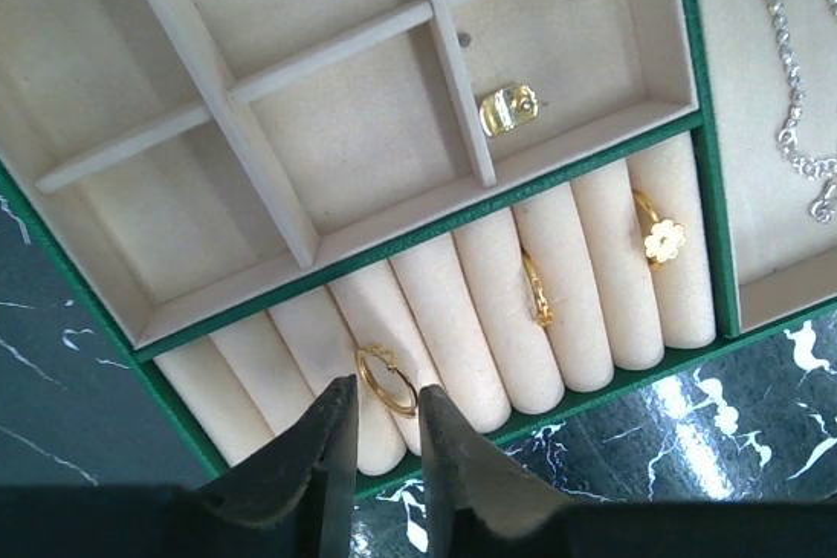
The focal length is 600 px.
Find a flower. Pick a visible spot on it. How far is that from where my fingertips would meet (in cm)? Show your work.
Where the fingertips would meet: at (391, 391), depth ≈ 14.9 cm
Flower: at (666, 236), depth ≈ 14.4 cm
Forward = object depth − fingertip depth = 14.4 − 14.9 = -0.5 cm
Right of the fingertips ≈ 6.7 cm
Down from the fingertips ≈ -3.8 cm
Distance = √(forward² + right² + down²) = √((-0.5)² + 6.7² + (-3.8)²) = 7.7 cm
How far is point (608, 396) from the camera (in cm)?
16.7
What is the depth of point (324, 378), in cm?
16.0
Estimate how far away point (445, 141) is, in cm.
14.7
